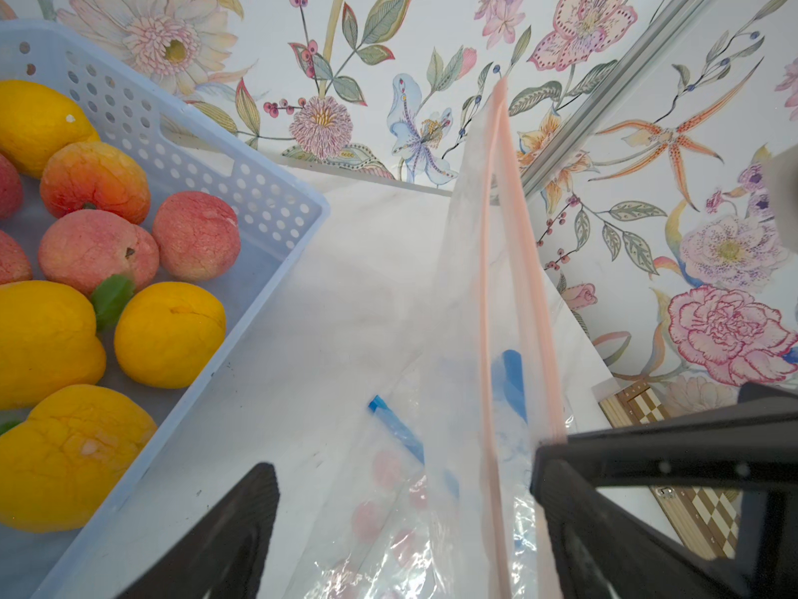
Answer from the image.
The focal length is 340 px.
The sideways correction needed to align the end effector with the blue basket at (269, 207) is 13cm left.
The approach-axis offset between the TCP and the blue basket at (269, 207) is 25cm.
